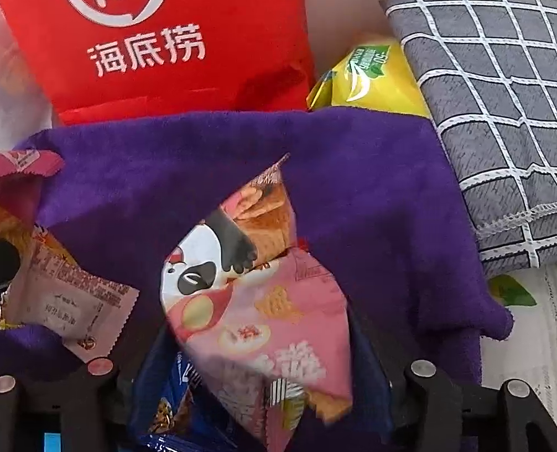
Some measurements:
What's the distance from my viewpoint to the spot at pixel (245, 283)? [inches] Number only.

3.6

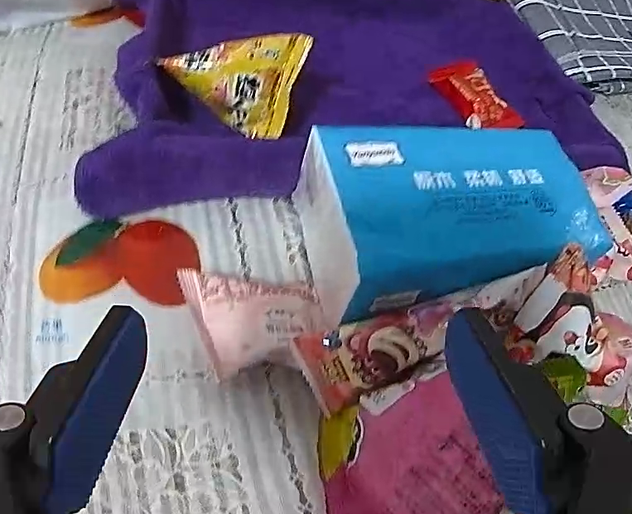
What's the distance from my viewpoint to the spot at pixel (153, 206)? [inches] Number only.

10.2

